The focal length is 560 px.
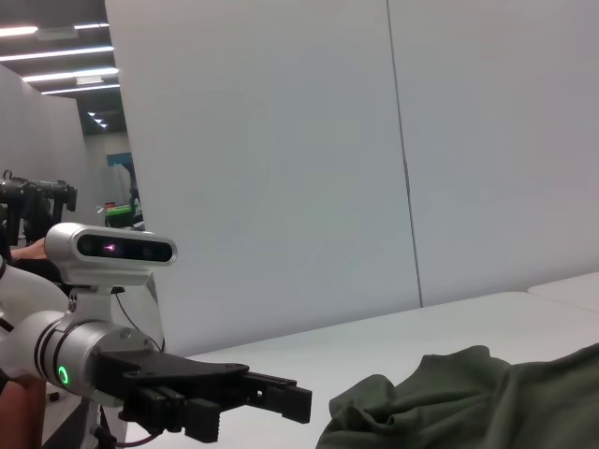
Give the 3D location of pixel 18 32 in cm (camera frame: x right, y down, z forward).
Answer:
(-265.4, -180.5, 528.9)

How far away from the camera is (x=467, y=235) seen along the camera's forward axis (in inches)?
36.27

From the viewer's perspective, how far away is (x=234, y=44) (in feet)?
2.642

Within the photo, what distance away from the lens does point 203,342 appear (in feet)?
2.749

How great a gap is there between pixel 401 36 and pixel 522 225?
1.201ft

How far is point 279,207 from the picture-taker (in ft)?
2.777

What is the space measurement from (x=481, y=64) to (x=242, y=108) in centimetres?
38.5

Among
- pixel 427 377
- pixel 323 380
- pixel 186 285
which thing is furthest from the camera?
pixel 186 285

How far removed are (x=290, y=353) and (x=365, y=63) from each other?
17.30 inches

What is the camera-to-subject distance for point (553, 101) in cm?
93.6

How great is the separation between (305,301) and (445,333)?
21.9cm

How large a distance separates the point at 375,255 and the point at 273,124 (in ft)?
0.843

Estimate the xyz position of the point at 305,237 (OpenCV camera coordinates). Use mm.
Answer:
(0, 15, 860)

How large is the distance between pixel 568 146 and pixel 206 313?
0.649 meters

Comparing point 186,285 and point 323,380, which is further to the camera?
point 186,285

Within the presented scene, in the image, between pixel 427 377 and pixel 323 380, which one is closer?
pixel 427 377

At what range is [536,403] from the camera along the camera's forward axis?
1.523ft

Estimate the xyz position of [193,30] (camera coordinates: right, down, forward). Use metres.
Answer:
(-0.155, -0.273, 0.791)

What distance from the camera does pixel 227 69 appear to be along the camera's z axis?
80.7 centimetres

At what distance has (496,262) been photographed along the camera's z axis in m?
0.937

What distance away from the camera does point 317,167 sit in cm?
85.4

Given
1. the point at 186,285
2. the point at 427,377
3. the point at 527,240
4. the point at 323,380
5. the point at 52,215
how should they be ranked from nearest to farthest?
the point at 427,377 < the point at 323,380 < the point at 186,285 < the point at 527,240 < the point at 52,215

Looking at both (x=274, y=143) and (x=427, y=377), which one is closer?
(x=427, y=377)
